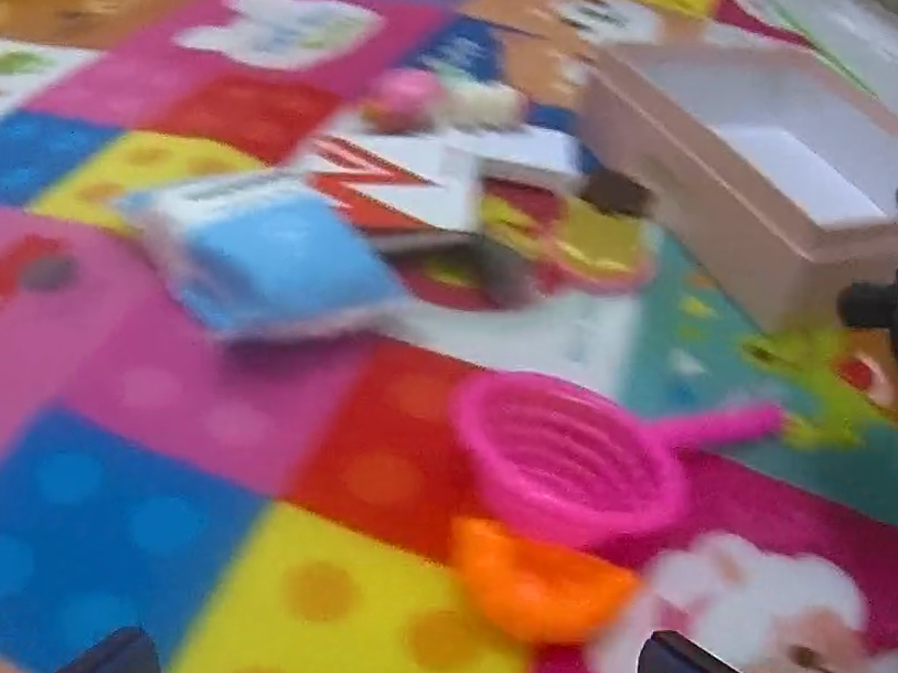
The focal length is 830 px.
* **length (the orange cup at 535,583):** 5.5 centimetres
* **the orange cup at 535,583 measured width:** 3.1 centimetres
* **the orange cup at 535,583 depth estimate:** 24.6 centimetres
